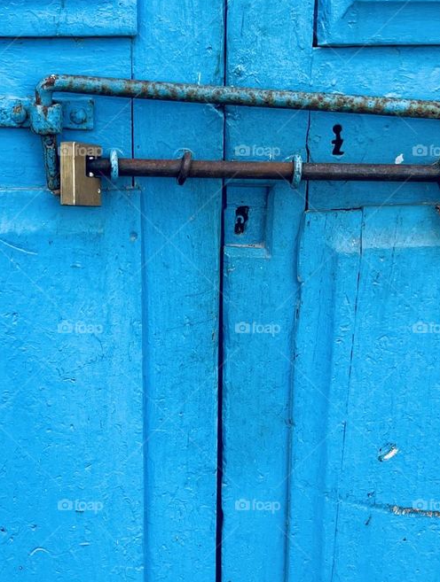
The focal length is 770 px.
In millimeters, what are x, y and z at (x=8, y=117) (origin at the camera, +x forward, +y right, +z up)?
(956, -262, 216)

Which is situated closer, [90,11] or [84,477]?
[90,11]

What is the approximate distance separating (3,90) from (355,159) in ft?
1.49

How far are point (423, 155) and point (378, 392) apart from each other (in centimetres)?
33

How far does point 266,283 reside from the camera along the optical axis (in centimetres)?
103

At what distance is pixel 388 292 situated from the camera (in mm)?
1018

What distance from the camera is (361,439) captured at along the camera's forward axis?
108 cm

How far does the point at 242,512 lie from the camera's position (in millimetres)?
1125

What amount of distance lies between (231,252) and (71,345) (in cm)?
25

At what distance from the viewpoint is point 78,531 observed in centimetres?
112

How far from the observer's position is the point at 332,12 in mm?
928

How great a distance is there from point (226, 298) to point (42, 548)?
18.0 inches

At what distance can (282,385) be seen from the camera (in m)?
1.07

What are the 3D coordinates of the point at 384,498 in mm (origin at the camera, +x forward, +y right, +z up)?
(1103, 236, -298)

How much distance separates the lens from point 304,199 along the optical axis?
0.99 m

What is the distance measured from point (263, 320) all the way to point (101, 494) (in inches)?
13.5

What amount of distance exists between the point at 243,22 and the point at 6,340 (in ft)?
1.70

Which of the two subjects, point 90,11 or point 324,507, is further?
point 324,507

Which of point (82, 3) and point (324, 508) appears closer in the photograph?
point (82, 3)

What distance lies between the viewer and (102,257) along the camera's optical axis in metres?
1.01

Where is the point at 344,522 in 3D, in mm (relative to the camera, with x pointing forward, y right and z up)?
(1110, 180, -334)
